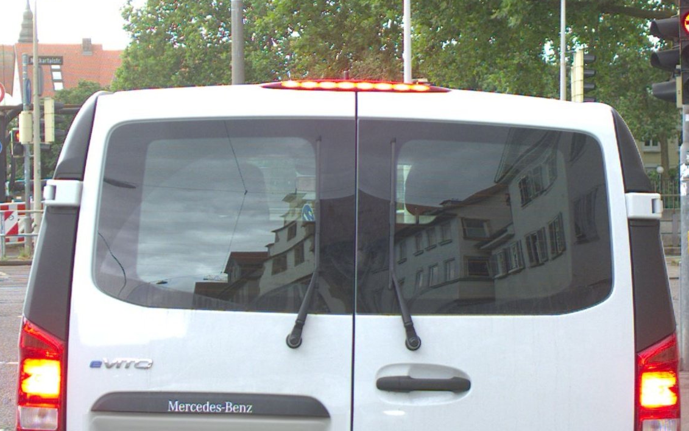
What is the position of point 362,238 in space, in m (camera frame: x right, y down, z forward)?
(0.05, 0.06, 5.37)

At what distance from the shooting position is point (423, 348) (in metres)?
5.38

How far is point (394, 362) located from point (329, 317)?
204mm

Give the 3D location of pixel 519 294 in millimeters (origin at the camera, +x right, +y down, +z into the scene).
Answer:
(458, 207, 5470)

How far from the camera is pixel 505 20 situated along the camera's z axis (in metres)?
50.0

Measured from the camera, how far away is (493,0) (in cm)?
4990

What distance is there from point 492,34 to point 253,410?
47.6m

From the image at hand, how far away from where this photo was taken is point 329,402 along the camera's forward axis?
17.8 feet

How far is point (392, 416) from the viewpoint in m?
5.41

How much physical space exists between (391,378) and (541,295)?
1.50ft

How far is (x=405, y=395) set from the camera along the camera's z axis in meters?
5.46

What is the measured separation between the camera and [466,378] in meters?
5.46

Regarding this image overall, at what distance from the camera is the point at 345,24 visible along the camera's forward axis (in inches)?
1902

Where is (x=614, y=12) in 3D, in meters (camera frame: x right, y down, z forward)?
(6.28, -4.69, 48.78)

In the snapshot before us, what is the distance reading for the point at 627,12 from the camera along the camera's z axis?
163 ft

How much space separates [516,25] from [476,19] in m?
1.06
